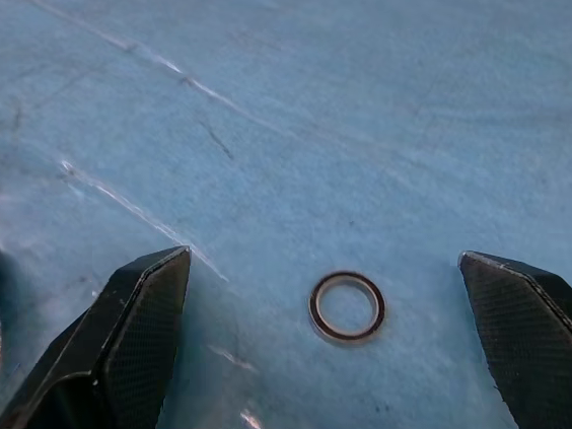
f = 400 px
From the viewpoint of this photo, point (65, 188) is 132mm away.
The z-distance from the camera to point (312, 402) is 95mm.
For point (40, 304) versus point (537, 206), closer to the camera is point (40, 304).
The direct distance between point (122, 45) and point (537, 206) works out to 184mm.
